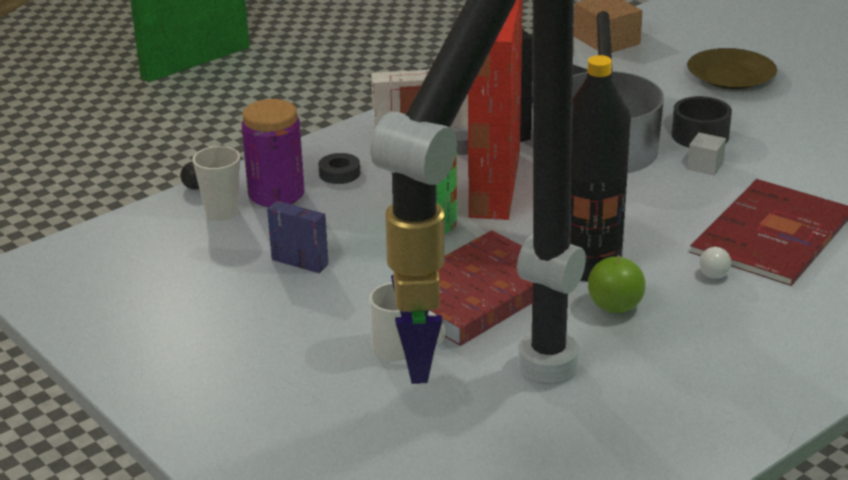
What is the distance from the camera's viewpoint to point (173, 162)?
13.119 feet

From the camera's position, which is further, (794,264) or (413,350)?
(794,264)

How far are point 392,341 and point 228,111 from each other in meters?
2.485

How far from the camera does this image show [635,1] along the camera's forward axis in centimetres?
485.2

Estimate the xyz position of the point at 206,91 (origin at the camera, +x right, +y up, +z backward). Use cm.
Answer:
(-63.8, 43.5, -435.5)

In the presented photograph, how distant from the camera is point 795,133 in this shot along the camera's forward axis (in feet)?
7.770

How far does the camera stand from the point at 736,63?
2.574 m

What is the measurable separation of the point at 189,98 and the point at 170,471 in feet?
8.936

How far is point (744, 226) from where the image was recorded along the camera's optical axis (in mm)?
2113

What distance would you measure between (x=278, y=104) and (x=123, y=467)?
108.5cm

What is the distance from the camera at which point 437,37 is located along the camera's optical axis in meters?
4.644

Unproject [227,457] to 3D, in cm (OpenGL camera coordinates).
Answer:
(-22.9, -25.3, -172.9)

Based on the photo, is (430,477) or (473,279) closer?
(430,477)

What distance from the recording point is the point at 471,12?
4.743ft

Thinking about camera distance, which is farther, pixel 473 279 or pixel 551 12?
pixel 473 279

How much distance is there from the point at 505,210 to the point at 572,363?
0.384 meters

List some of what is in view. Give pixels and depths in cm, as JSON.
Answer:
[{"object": "plate", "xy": [732, 67], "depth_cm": 256.5}, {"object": "cube", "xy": [706, 154], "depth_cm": 224.8}]

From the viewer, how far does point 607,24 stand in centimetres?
245.3
